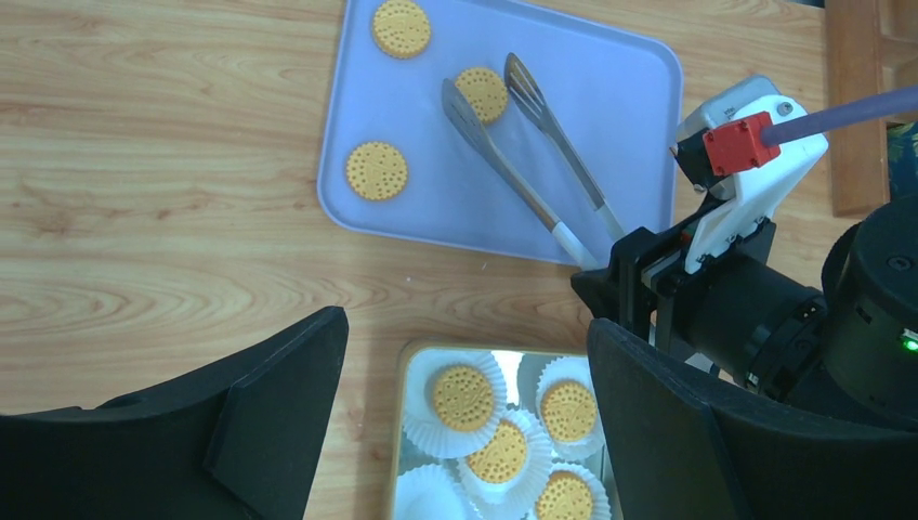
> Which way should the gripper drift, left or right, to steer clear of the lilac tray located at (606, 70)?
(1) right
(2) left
(2) left
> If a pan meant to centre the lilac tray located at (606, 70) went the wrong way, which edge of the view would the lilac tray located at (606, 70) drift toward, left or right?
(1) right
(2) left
(1) right
